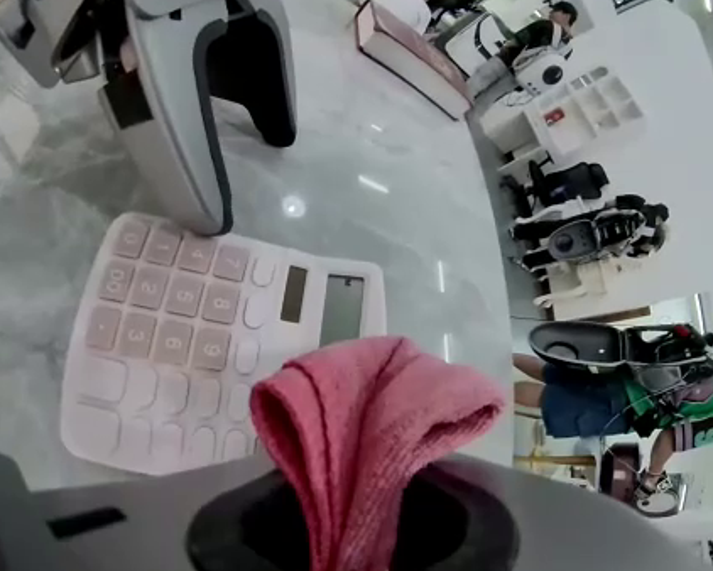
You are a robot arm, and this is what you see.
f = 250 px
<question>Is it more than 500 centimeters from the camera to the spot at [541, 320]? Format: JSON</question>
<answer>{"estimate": false}</answer>
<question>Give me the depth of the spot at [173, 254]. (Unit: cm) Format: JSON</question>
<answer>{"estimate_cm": 10.8}</answer>
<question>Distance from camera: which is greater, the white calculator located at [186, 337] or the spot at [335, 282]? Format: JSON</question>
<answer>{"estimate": "spot at [335, 282]"}</answer>
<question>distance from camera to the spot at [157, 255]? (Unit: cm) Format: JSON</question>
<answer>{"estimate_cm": 10.4}</answer>
